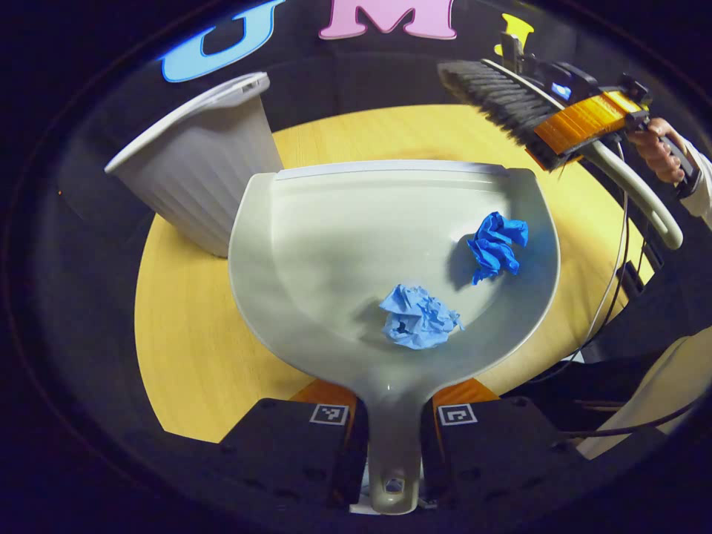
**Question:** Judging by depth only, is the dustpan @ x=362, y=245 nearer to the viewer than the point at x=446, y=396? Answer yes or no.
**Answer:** No.

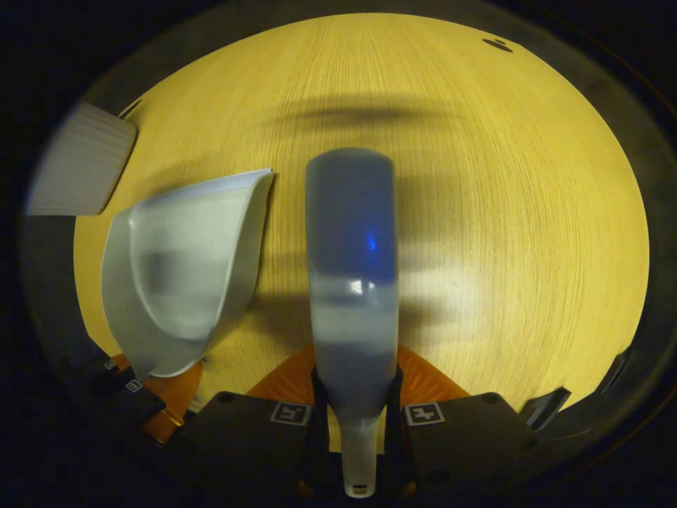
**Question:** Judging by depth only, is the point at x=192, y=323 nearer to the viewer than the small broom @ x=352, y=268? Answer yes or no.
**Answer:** No.

